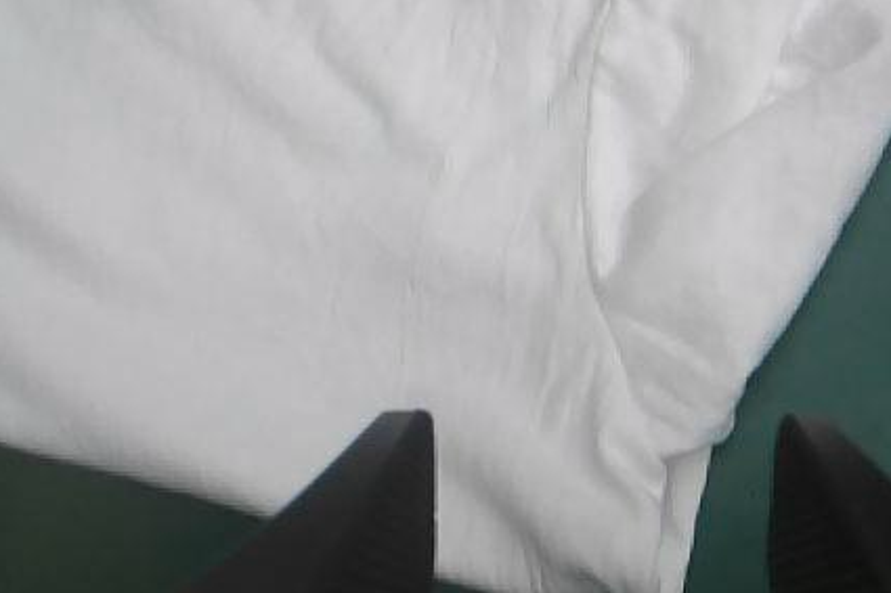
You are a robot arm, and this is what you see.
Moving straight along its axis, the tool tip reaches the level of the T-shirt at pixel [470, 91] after 0.209 meters.
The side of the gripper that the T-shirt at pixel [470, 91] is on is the left.
